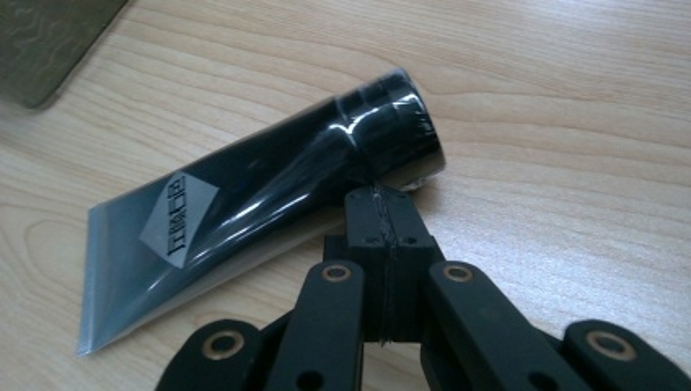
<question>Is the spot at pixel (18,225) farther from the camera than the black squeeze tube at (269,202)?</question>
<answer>yes</answer>
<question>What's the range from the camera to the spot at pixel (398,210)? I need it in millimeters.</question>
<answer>88 mm</answer>
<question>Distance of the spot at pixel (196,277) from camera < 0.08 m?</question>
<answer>no</answer>
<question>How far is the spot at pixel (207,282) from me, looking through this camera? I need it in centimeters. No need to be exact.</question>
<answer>12 cm</answer>
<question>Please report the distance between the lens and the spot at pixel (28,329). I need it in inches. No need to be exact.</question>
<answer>6 in</answer>
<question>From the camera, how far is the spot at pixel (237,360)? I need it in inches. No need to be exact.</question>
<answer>2 in</answer>
